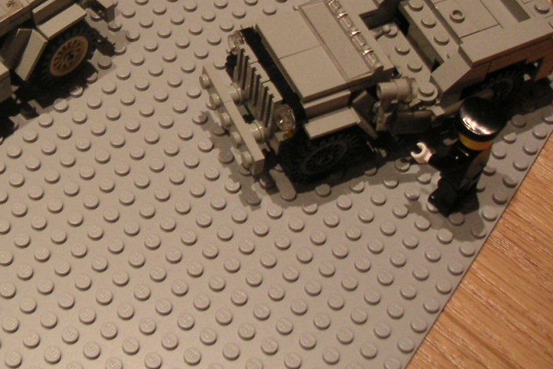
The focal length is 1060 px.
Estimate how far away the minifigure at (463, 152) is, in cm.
32.7
